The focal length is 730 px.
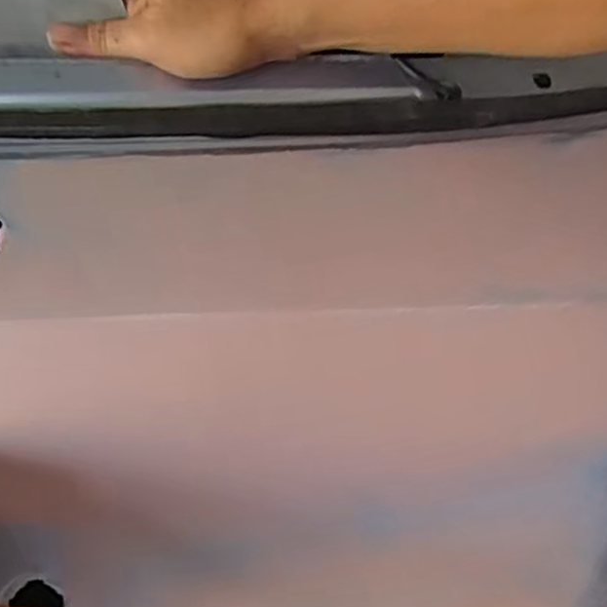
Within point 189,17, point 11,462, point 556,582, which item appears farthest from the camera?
point 556,582

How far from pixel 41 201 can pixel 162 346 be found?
3.70 inches

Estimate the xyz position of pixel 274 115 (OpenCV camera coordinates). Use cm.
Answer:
(-1.7, -10.5, 41.1)

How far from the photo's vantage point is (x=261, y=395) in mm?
373

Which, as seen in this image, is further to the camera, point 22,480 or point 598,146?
point 598,146

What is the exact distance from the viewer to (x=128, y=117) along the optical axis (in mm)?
392

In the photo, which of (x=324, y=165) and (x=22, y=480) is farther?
(x=324, y=165)

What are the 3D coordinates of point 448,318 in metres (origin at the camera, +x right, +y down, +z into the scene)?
(0.075, 0.008, 0.387)

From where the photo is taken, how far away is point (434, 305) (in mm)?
382

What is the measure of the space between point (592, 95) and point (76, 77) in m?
0.33

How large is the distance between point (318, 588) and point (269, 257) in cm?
18.2

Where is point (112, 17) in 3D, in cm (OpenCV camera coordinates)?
(-10.9, -16.3, 41.2)

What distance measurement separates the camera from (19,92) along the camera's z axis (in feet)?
1.25

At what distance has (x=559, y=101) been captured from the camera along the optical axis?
47.6 cm

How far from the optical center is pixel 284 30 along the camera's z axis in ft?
1.28

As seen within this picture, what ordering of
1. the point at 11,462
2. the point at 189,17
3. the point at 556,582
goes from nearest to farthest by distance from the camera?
the point at 11,462
the point at 189,17
the point at 556,582

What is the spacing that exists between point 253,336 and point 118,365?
0.223 feet

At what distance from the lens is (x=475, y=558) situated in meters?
0.42

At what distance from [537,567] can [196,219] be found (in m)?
0.28

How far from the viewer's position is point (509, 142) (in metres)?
0.44

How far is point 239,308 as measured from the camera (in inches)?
13.93

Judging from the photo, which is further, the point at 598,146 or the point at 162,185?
the point at 598,146

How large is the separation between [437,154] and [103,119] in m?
0.19
